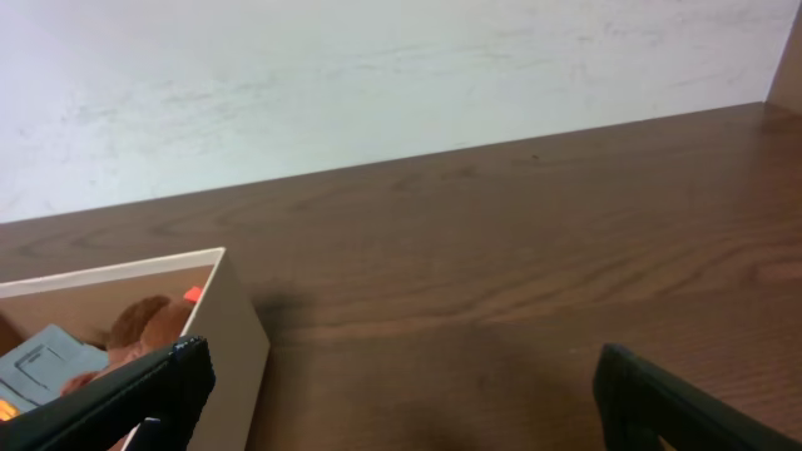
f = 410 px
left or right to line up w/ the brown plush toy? left
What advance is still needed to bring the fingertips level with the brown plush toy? 12 cm
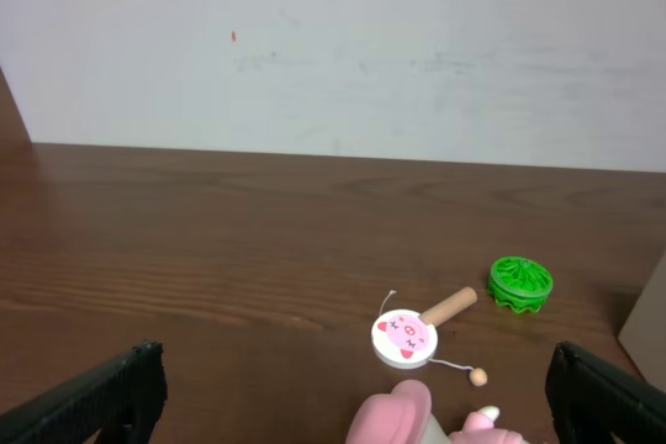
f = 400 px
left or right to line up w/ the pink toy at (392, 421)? right
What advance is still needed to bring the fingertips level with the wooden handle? 20 cm
